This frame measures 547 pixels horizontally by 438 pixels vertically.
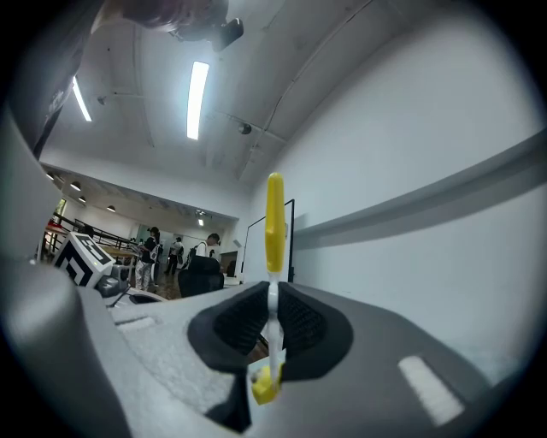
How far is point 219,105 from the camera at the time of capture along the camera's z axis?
160.8 centimetres

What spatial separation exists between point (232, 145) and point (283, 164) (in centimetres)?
128.9

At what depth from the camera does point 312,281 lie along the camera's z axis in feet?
3.61

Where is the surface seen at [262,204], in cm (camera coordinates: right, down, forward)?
(-22.2, -23.9, 238.4)

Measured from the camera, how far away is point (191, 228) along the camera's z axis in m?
5.08

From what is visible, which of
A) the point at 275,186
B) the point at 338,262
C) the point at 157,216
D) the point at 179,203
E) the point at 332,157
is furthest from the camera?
the point at 157,216

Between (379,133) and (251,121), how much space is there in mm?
1999

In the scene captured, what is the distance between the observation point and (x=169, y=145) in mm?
2334

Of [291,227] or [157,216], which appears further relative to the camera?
[157,216]

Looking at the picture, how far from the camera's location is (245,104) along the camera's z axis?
1.62 m

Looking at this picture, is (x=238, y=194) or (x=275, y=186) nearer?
(x=275, y=186)

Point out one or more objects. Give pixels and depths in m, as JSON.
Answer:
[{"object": "brush", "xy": [274, 217], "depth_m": 0.102}]

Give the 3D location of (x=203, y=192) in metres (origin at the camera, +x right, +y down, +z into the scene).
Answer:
(-1.703, -0.616, 2.841)

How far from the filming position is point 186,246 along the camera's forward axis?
477.8cm

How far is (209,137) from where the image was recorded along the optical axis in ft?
7.27

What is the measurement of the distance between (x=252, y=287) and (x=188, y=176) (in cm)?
351.8

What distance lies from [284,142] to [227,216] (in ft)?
6.78

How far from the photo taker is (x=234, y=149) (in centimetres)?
252.4
